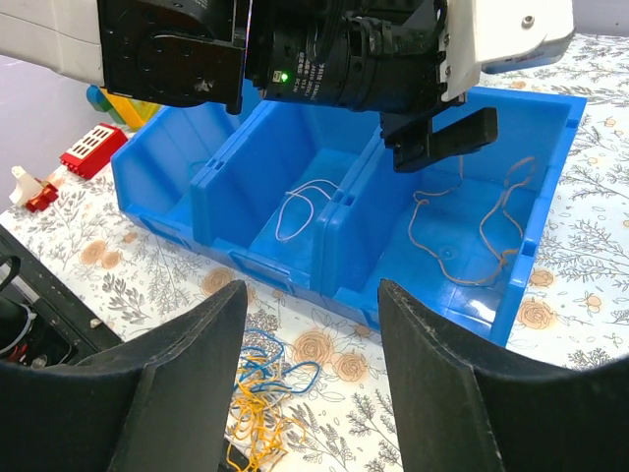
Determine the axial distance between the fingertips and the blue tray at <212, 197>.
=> 8.1 inches
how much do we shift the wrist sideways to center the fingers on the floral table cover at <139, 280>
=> 8.7 inches left
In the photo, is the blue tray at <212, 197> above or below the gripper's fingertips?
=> above
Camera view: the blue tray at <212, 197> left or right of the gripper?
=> left
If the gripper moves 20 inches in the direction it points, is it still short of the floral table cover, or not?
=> nope
